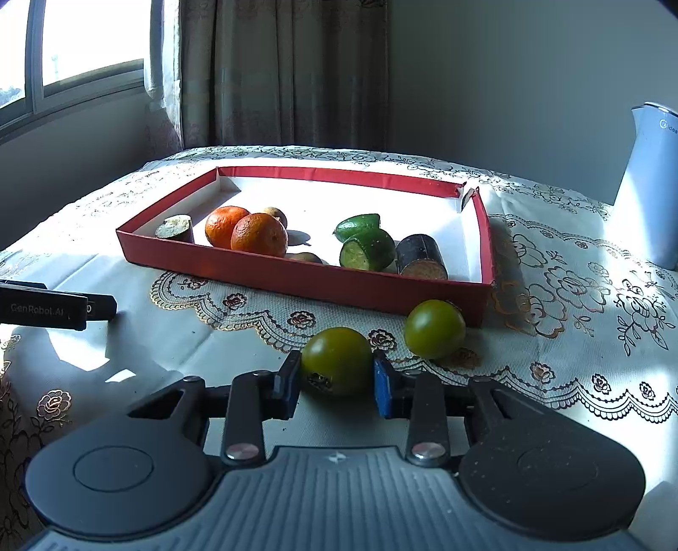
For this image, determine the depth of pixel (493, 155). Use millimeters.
1013 mm.
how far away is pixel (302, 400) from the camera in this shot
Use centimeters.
15.5 cm.
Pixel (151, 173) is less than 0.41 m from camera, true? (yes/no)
No.
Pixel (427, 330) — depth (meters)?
0.165 m.
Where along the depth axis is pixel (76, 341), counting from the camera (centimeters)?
17.6 cm.
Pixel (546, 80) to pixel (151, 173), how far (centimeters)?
123.3 cm.
